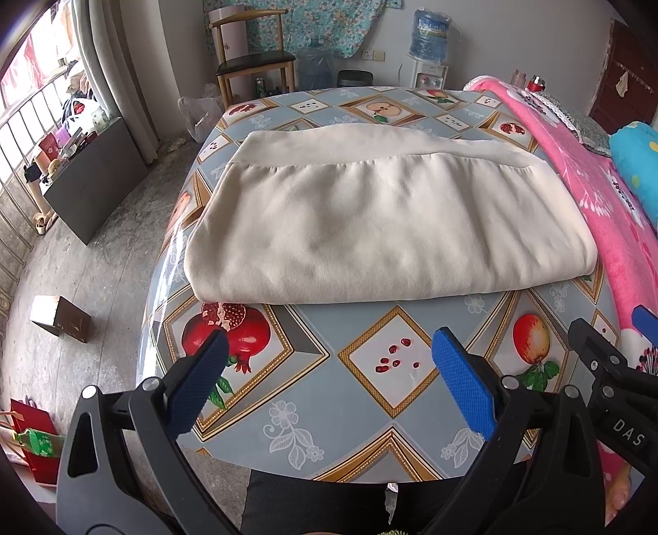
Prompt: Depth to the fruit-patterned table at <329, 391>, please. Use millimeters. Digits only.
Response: 188

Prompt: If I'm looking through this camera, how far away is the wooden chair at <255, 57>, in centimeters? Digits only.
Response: 108.1

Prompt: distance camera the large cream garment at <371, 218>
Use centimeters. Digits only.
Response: 25.8

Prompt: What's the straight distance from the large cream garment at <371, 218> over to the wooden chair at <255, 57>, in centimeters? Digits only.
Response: 153.4

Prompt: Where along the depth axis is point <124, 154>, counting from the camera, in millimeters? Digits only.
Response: 936

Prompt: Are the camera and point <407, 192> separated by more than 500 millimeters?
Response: No

